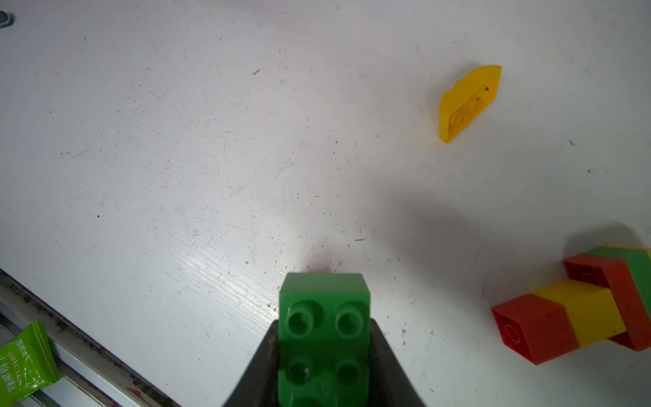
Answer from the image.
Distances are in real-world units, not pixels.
**How long would a straight line from pixel (169, 249) to pixel (64, 272) be? Answer in a sentence.**
The 3D distance between pixel (169, 249) and pixel (64, 272) comes to 102 mm.

**Distance from camera to pixel (410, 361): does it exceed 90 mm? Reply YES or NO.**
YES

**How far away does pixel (306, 37) sit from the point where this was shot? Answer in a sentence.**
The estimated depth of pixel (306, 37) from the camera is 236 mm.

